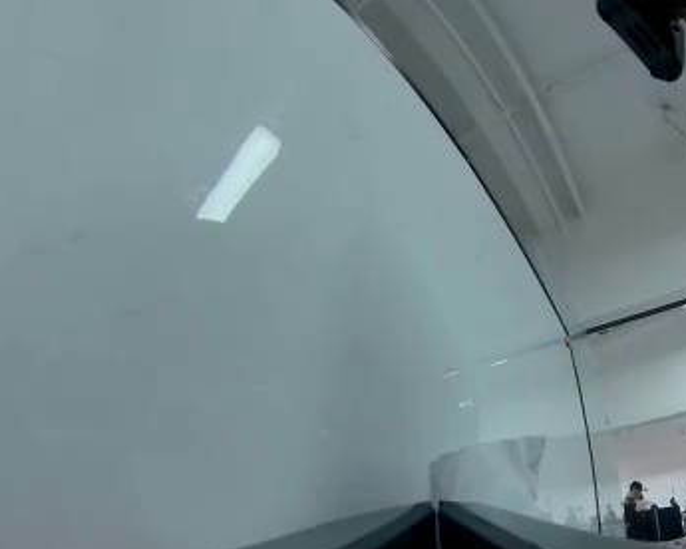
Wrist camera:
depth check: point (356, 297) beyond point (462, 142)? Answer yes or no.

No.

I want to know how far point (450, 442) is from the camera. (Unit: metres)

About 0.137 metres.

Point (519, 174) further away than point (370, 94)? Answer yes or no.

Yes.

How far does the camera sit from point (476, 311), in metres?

About 0.235 metres.

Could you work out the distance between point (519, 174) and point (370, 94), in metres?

About 2.121 metres.

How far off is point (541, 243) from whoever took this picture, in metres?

About 2.187 metres.

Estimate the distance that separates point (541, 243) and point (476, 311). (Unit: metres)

About 2.486 metres.

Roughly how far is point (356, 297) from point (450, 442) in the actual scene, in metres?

About 0.094 metres.

